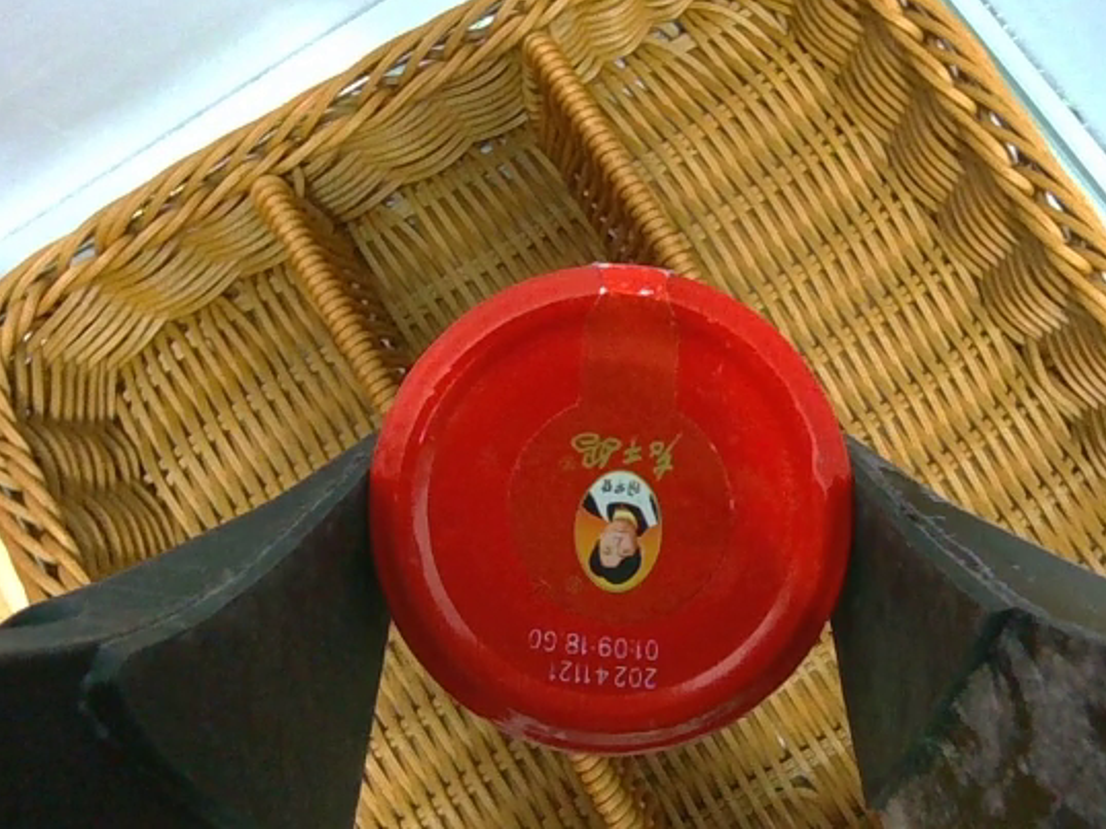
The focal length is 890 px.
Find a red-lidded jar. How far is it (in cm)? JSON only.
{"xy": [611, 463], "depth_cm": 11.9}
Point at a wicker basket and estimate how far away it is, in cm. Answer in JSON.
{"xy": [714, 107], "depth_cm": 30.7}
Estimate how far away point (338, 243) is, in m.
0.28
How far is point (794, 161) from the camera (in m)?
0.30
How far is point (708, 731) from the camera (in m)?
0.12
